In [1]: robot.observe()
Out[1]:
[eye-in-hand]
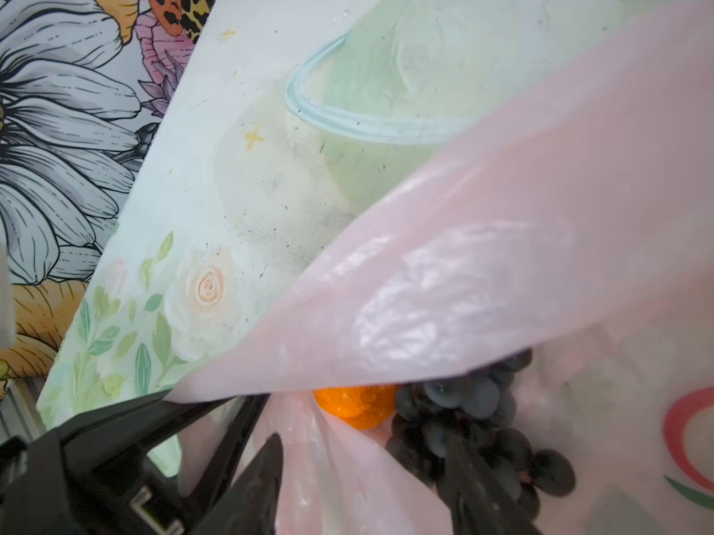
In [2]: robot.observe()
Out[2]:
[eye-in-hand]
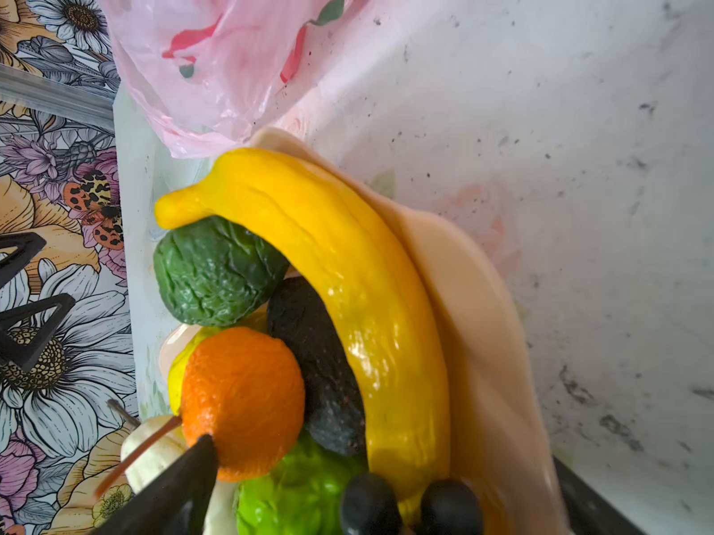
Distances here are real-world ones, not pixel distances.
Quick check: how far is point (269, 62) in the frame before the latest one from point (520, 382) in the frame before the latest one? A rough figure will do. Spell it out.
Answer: thirty-three centimetres
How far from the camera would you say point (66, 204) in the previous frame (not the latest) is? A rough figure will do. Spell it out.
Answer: thirty-seven centimetres
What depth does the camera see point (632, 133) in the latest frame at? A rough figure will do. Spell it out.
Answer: ten centimetres
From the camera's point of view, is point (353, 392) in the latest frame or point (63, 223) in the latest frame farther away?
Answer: point (63, 223) in the latest frame
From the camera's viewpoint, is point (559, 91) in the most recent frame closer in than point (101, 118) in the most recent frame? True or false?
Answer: true
